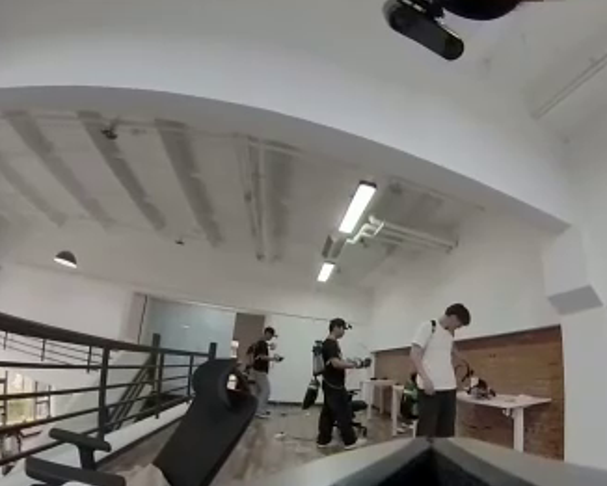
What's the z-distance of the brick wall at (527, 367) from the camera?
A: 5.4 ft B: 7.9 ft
A: 5.4 ft
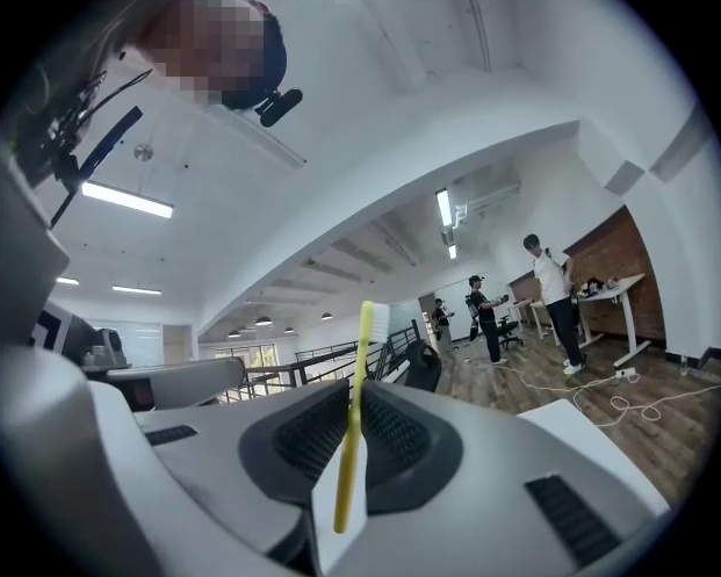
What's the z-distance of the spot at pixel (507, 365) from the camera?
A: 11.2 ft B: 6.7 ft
B: 6.7 ft
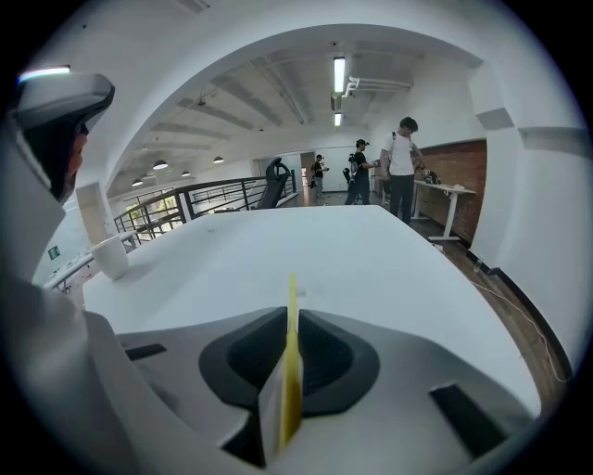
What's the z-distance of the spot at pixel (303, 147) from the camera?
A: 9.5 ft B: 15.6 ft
B: 15.6 ft
